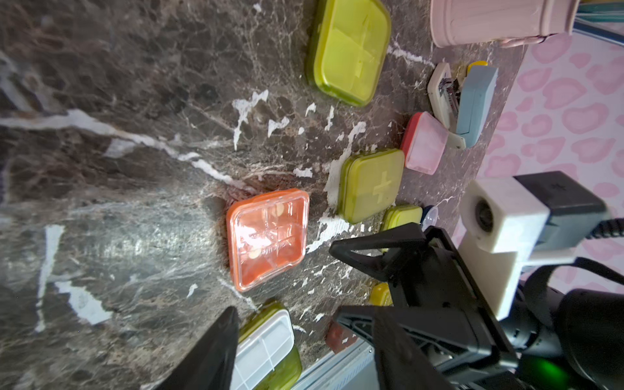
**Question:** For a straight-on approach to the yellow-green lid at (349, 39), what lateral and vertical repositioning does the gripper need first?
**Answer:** 3.3 centimeters to the right and 11.0 centimeters up should do it.

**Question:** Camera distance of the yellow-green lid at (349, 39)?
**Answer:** Its depth is about 15.7 centimeters.

